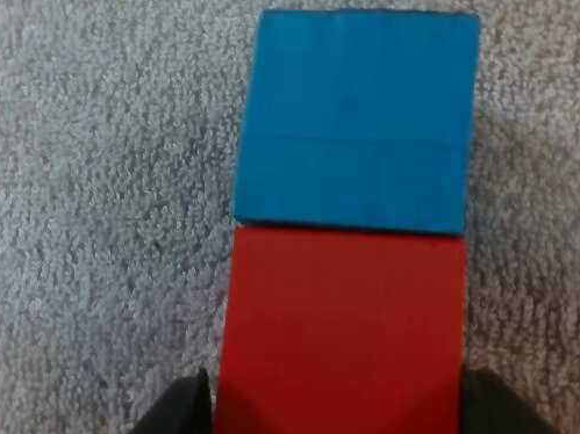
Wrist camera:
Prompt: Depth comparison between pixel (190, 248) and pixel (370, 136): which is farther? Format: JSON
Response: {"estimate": "pixel (190, 248)"}

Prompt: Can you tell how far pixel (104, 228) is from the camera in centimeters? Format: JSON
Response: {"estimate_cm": 17.0}

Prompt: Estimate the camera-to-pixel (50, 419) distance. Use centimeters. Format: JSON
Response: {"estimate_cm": 16.2}

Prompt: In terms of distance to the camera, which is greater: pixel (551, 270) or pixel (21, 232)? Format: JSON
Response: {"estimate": "pixel (21, 232)"}

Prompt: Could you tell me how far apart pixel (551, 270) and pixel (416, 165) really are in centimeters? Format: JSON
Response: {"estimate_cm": 5.0}

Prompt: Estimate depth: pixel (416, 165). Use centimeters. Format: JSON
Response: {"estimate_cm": 11.8}

